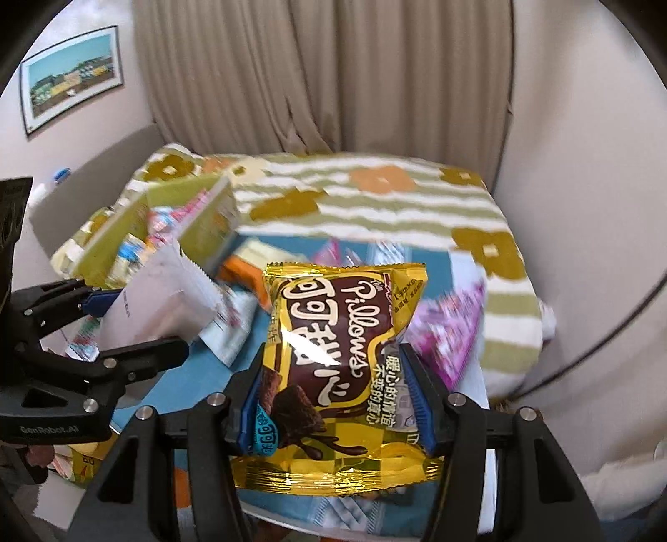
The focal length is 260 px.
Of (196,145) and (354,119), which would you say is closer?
(354,119)

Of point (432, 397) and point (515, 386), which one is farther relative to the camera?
point (515, 386)

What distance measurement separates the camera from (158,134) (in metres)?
1.180

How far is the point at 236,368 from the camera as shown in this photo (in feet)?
0.991

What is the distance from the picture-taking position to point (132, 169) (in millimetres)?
1045

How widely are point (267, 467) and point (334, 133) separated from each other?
1.444 meters

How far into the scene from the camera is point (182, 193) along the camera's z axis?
0.463 metres

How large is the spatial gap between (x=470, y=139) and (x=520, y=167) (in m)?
0.343

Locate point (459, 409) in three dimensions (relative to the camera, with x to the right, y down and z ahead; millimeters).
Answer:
(39, 39, 66)

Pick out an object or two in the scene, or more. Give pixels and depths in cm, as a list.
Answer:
- green striped flowered cover [375,195]: 91.7 cm

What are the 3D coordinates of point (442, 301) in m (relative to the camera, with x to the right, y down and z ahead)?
(0.120, 0.018, 0.264)

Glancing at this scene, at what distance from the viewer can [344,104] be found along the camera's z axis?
3.575ft

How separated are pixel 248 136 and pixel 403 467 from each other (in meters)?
1.693

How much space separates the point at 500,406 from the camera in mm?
559

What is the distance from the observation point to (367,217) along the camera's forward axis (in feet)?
2.733

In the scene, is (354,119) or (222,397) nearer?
(222,397)

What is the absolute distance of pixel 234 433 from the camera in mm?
61

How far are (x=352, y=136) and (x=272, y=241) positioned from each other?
1.065 m
